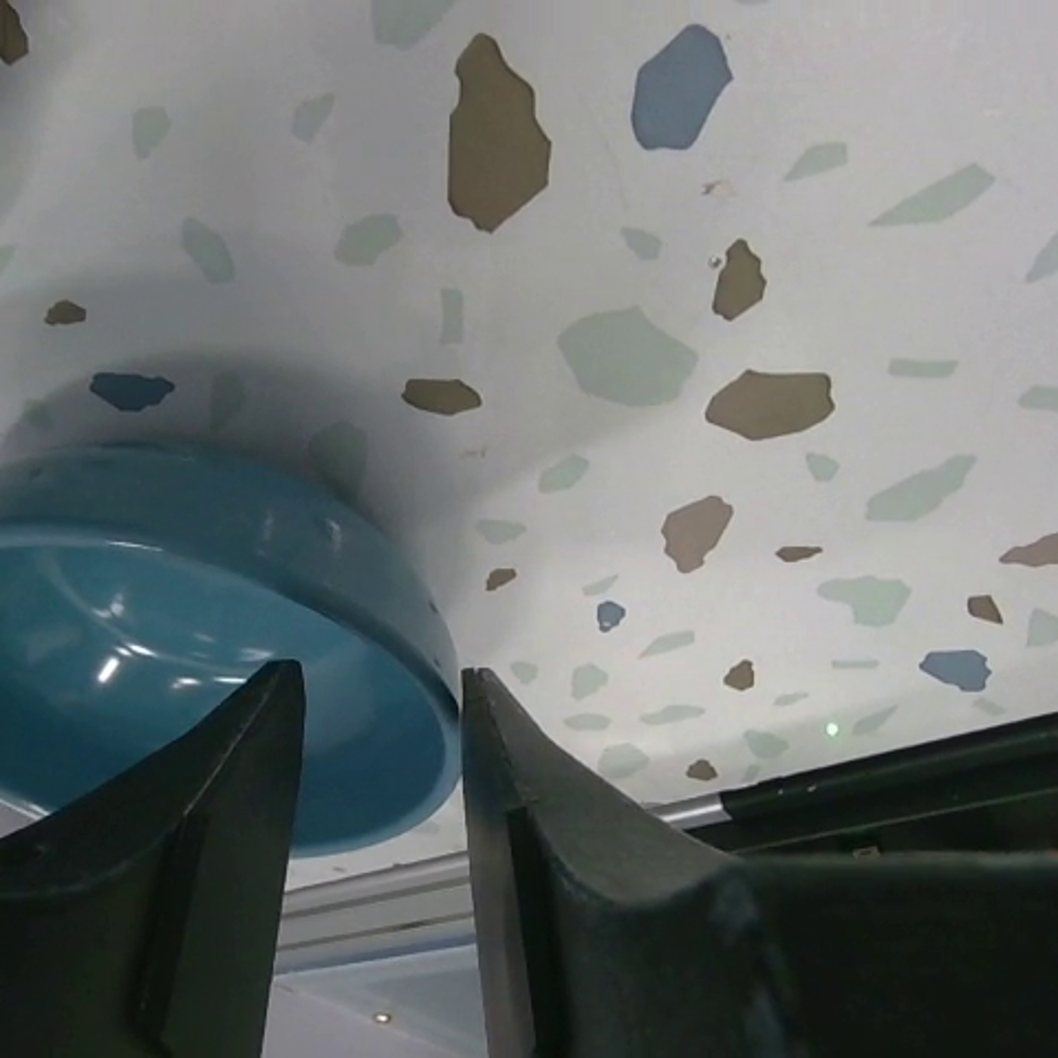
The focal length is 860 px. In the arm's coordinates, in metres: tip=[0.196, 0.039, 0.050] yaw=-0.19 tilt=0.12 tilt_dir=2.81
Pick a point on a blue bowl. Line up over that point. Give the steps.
Blue bowl: at (65, 616)
Going straight down, the gripper lands at: (409, 510)
Offset right in the image ≈ -0.077 m
Offset up in the image ≈ -0.030 m
Image right, in the arm's axes = (cos(yaw), sin(yaw)) = (cos(-0.19), sin(-0.19)) = (0.982, -0.189)
Image up, in the arm's axes = (-sin(yaw), cos(yaw)) = (0.189, 0.982)
Move = offset right · image right + offset up · image up = -0.077 · (0.982, -0.189) + (-0.030) · (0.189, 0.982) = (-0.081, -0.015) m
New position = tip + move = (0.196, 0.039) + (-0.081, -0.015) = (0.115, 0.024) m
Distance to move = √((-0.081)² + (-0.015)²) = 0.082 m
Already lined up (within 0.02 m)? 0.082 ≥ 0.02, so no
